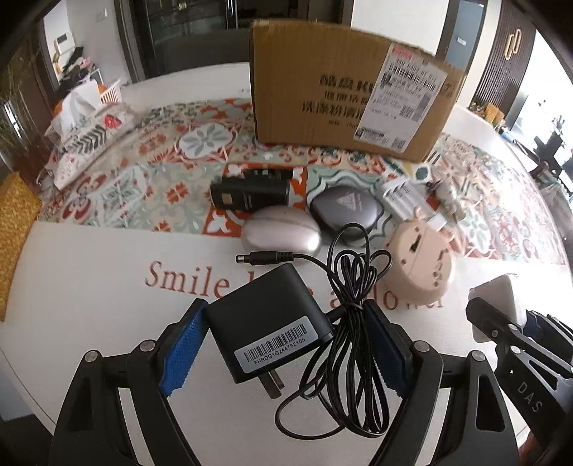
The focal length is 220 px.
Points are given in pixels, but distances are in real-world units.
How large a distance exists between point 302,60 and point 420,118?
0.152 metres

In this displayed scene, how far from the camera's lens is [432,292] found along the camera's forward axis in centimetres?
13.9

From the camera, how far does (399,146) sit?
23.7 centimetres

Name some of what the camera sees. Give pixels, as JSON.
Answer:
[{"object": "yellow woven seat", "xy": [14, 214]}]

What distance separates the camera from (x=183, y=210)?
208mm

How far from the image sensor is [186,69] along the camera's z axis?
51.9 centimetres

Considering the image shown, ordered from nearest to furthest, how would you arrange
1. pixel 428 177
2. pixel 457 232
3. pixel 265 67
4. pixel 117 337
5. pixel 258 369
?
pixel 258 369, pixel 117 337, pixel 265 67, pixel 457 232, pixel 428 177

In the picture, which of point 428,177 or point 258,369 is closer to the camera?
point 258,369

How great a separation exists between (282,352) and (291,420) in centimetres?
8.8

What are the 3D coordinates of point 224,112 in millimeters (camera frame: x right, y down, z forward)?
(-98, -216, 308)

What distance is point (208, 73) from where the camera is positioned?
1.453 feet

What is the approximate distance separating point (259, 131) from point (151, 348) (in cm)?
25.0

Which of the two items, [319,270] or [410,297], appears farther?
[319,270]

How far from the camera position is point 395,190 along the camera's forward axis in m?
0.218

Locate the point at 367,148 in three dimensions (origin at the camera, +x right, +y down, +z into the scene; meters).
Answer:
(0.107, -0.122, 0.250)

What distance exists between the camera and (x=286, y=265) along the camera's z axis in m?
0.106

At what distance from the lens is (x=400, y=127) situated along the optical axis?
0.212 meters

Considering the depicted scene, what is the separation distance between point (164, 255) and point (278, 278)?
136 millimetres
